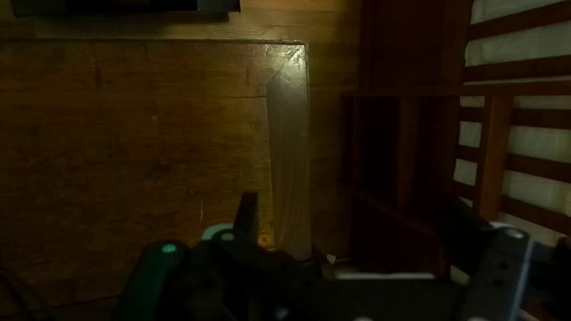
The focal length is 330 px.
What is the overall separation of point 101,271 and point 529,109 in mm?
790

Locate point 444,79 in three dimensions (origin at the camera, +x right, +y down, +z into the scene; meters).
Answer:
(0.403, -0.214, 0.842)

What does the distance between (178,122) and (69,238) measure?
7.95 inches

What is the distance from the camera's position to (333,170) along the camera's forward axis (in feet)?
4.414

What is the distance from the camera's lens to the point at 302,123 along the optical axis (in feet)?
1.573

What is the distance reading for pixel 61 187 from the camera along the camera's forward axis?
405 mm

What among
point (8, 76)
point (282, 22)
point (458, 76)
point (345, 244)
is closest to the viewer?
point (8, 76)

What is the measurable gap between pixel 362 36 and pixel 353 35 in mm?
49

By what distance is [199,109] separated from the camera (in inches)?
17.03

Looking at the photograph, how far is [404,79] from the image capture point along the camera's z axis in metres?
1.005

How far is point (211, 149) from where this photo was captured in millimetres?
449

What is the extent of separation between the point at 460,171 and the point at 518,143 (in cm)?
16.6

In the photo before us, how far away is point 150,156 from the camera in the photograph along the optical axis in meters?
0.427

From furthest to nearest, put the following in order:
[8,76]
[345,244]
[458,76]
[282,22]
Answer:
1. [345,244]
2. [282,22]
3. [458,76]
4. [8,76]

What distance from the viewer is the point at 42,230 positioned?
40.7 centimetres

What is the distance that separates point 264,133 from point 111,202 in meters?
0.220

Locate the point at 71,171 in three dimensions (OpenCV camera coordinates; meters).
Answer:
(-0.267, 0.011, 0.404)

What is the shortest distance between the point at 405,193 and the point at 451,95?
0.354 metres

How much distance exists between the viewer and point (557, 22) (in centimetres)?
57.3

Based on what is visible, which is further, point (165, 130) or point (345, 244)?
point (345, 244)

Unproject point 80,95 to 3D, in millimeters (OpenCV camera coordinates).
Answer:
(-247, -80, 391)

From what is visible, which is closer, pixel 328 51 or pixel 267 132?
pixel 267 132
